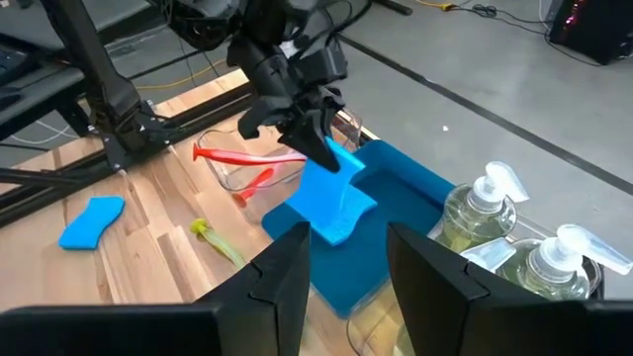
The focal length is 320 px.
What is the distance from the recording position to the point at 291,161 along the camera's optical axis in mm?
632

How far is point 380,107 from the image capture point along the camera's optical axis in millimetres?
2047

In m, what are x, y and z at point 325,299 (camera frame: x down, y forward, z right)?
(0.168, 0.442, 0.004)

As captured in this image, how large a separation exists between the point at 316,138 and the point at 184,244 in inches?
12.27

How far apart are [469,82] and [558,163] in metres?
0.798

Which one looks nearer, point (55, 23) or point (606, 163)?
point (55, 23)

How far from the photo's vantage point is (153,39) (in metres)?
3.052

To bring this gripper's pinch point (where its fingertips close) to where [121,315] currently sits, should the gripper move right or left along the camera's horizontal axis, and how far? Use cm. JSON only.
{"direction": "left", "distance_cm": 3.3}

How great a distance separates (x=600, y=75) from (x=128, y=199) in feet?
8.697

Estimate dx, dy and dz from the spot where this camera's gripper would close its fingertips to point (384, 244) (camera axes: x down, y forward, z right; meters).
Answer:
(0.086, 0.389, 0.085)

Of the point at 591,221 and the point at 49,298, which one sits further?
the point at 591,221

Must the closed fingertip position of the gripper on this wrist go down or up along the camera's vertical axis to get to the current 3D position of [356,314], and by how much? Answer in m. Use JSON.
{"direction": "down", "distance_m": 0.167}

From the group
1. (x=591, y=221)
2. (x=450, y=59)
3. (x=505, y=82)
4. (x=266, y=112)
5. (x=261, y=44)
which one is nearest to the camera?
(x=266, y=112)

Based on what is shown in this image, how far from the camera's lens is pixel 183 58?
2729mm

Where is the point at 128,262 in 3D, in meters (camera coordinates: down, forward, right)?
(0.139, 0.520, -0.319)

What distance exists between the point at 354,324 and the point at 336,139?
36.3 cm

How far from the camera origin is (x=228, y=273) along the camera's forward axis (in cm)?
49.1

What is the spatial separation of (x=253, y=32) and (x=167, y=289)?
389 mm

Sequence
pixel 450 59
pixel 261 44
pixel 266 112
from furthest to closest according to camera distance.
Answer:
pixel 450 59 → pixel 261 44 → pixel 266 112

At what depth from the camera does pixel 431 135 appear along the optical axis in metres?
1.822

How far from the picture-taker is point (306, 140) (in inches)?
15.29

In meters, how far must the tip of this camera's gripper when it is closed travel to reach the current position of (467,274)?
0.046

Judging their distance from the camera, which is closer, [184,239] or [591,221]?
[184,239]

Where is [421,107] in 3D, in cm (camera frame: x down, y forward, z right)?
(-44.0, 200.1, 61.8)

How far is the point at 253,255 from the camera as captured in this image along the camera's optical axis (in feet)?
1.664

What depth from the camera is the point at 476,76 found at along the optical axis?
215.9 centimetres

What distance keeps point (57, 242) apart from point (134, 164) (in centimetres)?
19.4
